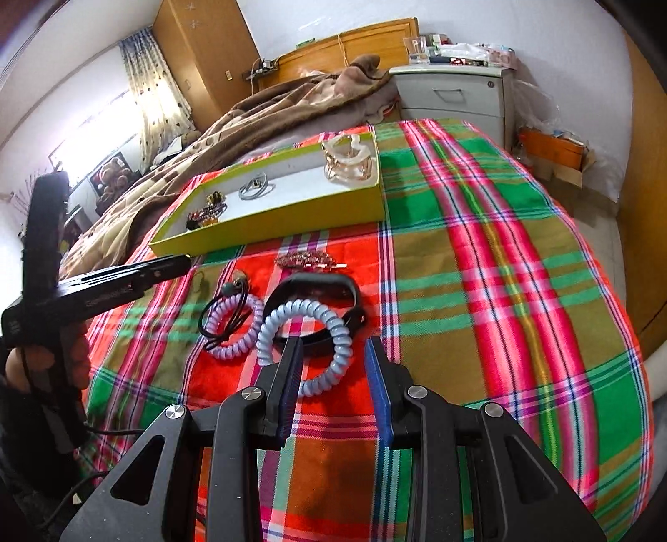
The spot at (386, 188) is less than 17 centimetres from camera, true? (yes/no)

no

What is the distance between the camera and the spot at (329, 107)? (Unit: centimeters) A rough figure will do. Don't use digits.

sixty-three centimetres

Depth-wise, the spot at (464, 352) or the spot at (385, 244): which comes first?

the spot at (464, 352)

How far is the spot at (306, 75) from me, looking through this camera? (Unit: centimeters) A rough figure will do. Don't use digits.

one hundred thirty-two centimetres

Checking: how far is the spot at (399, 257) from my camera right now? (Unit: centimeters) A rough figure will do. Don't use digits.

seventeen centimetres

At what distance from the camera does the spot at (317, 378) appear? (Unit: centimeters) A rough figure will do. Don't use digits.

twelve centimetres

